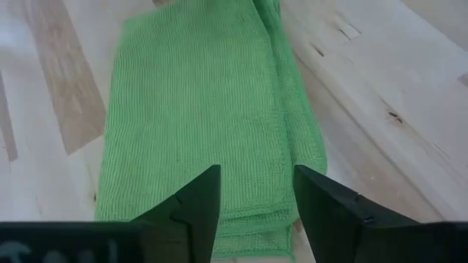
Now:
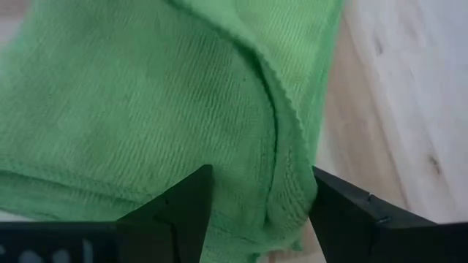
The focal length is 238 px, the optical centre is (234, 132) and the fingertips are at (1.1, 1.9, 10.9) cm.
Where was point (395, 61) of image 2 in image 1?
[337, 58]
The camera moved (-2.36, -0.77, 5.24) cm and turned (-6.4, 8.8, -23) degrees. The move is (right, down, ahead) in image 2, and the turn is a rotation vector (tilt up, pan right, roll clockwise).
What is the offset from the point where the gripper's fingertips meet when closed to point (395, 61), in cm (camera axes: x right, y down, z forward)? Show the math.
Same point in image 1: (337, 58)
Lens distortion: small
With the camera's turn undone = (337, 58) rotated by (6.4, -8.8, 23) degrees = (324, 72)
Shift in x = 324 - 395 = -71 px
Pixels from centre = 324 - 234 = 90 px
Depth = (focal length · move right - pixels from centre · move ahead) / shift = (238 · (-2.36) - 90 · 5.24) / (-71) = (-561.68 - 471.6) / (-71) = -1033.28 / (-71) = 14.6 cm
Right of the camera = (x - centre x) · depth / focal length = (395 - 234) · 14.6 / 238 = 9.9 cm
Down from the camera = (y - centre y) · depth / focal length = (61 - 132) · 14.6 / 238 = -4.4 cm
From the fingertips = (right, down, depth) - fingertips = (9.9, -4.4, 14.6) - (1.1, 1.9, 10.9) = (8.8, -6.3, 3.7) cm
Between the fingers? no
